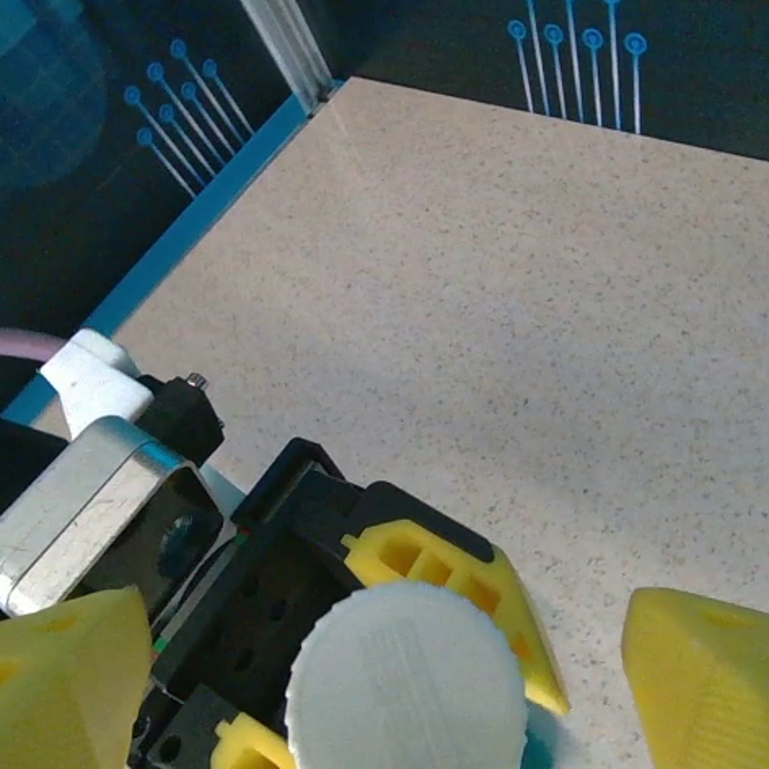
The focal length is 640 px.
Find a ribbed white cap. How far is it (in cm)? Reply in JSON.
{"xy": [408, 680], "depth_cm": 10.6}
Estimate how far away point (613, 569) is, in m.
0.391
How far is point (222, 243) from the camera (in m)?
0.699
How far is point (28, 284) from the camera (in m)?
0.678
